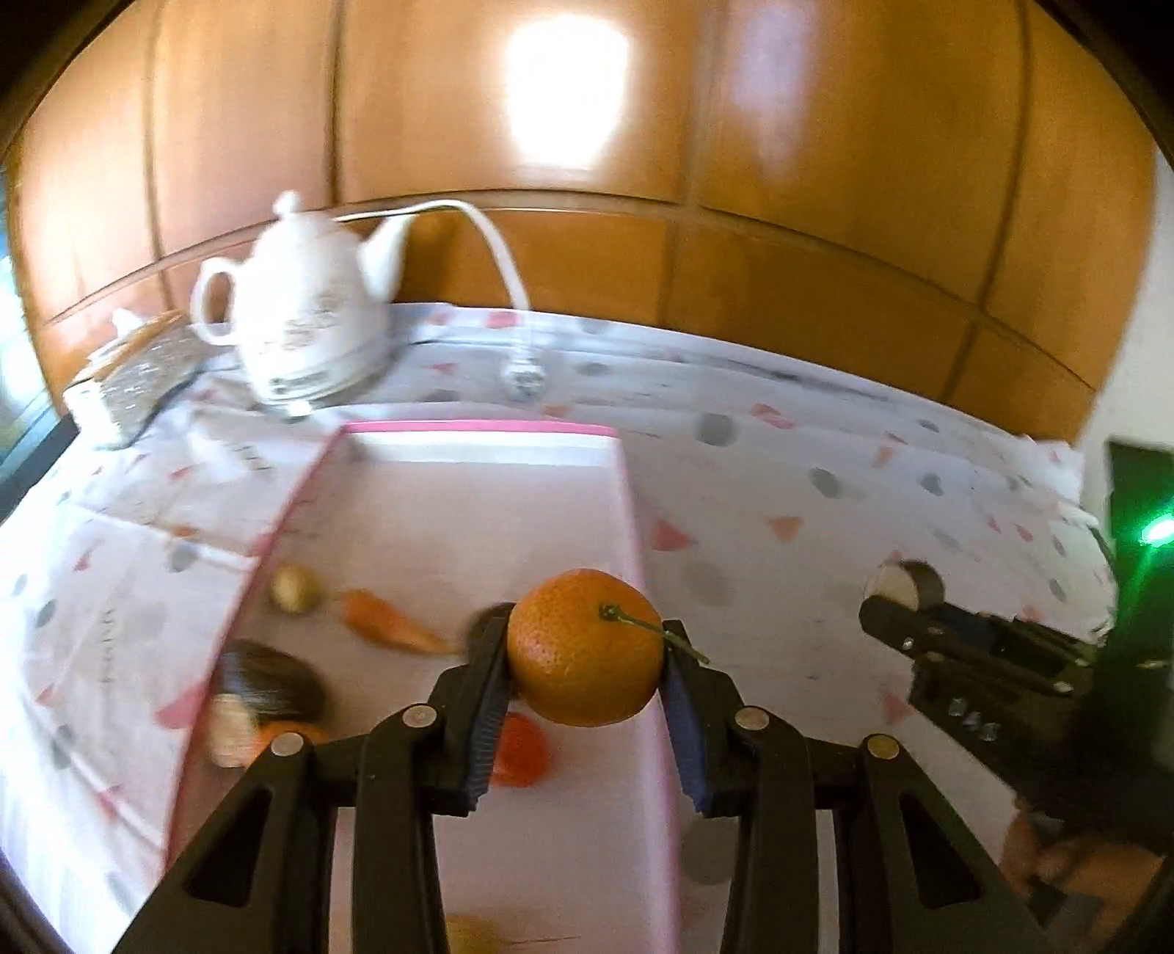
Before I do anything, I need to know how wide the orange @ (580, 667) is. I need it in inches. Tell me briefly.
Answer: The orange @ (580, 667) has a width of 1.4 in.
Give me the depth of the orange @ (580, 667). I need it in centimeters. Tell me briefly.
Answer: Relative to the camera, the orange @ (580, 667) sits at a depth of 9.3 cm.
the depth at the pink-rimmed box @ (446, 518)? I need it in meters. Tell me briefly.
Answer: The pink-rimmed box @ (446, 518) appears at a camera distance of 0.252 m.
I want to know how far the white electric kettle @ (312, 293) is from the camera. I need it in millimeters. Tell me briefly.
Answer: The white electric kettle @ (312, 293) appears at a camera distance of 280 mm.
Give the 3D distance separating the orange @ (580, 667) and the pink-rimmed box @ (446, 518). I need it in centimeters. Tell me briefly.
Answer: The distance separating the orange @ (580, 667) and the pink-rimmed box @ (446, 518) is roughly 18.0 cm.
